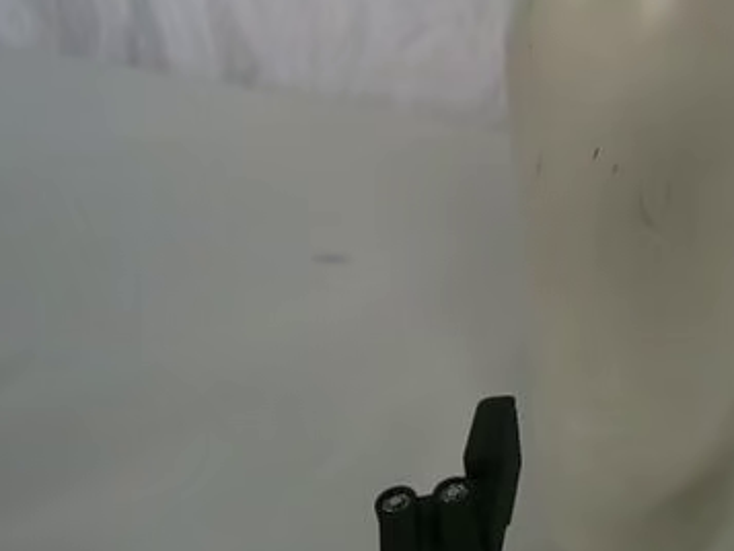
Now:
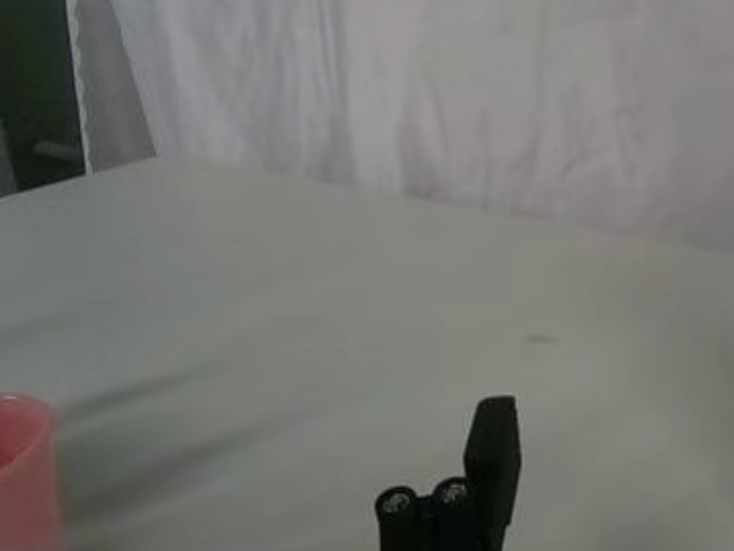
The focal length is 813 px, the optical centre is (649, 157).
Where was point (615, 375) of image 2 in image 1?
[417, 298]
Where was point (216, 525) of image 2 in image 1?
out of view
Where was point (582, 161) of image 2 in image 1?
[418, 37]
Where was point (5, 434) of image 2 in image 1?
out of view
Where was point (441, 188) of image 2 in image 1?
[264, 67]
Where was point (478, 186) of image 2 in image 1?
[305, 65]
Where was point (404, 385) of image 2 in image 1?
[162, 320]
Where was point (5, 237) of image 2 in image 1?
out of view
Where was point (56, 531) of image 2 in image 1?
out of view
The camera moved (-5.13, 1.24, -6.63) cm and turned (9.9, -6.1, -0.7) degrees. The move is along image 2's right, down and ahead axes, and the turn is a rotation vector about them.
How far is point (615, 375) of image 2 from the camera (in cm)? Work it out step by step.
Same point in image 1: (417, 298)
Lens distortion: small
With the camera's turn undone = (417, 298) rotated by (-9.9, 6.1, 0.7) degrees = (497, 441)
Shift in x = 497 - 615 = -118 px
Pixels from centre = 497 - 649 = -152 px
Depth = (focal length · move right - pixels from centre · move ahead) / shift = (813 · (-5.13) - (-152) · (-6.63)) / (-118) = (-4170.69 - 1007.76) / (-118) = -5178.45 / (-118) = 43.9 cm
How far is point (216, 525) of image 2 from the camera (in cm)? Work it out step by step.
Same point in image 1: out of view, so can't triangulate
Depth by eye ≈ 33.1 cm
